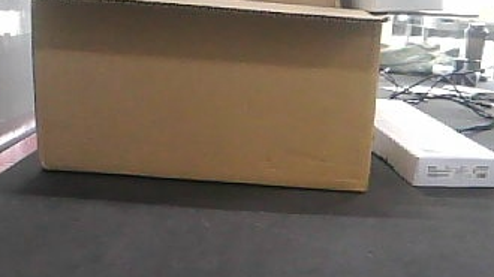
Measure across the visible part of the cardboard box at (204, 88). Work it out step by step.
Actual span ~ 43.5 cm
Endpoints: (34, 75), (374, 102)
Apparent span = sqrt((374 - 34)**2 + (102 - 75)**2) = 341 px
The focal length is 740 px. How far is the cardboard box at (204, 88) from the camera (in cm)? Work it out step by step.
Distance = focal length * actual span / apparent span = 740 * 43.5 / 341 = 94.4 cm
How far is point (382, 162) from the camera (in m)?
1.199
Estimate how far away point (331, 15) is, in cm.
85.3
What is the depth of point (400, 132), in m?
1.212
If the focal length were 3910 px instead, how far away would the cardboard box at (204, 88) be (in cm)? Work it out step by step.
Distance = focal length * actual span / apparent span = 3910 * 43.5 / 341 = 498.8 cm
